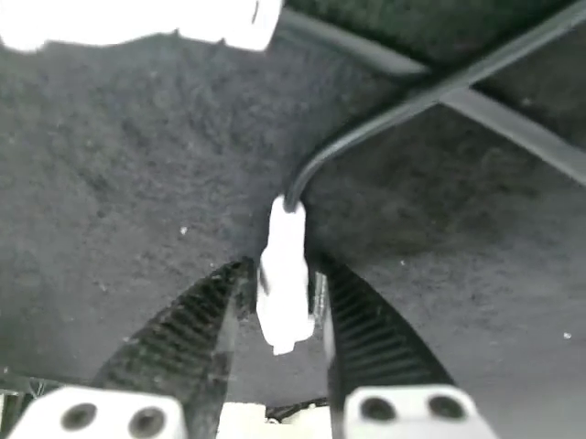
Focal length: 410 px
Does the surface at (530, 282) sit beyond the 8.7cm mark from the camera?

Yes.

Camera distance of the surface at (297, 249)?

10.6cm.

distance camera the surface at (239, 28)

6.6cm.

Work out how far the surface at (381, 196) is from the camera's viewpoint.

9.8cm.

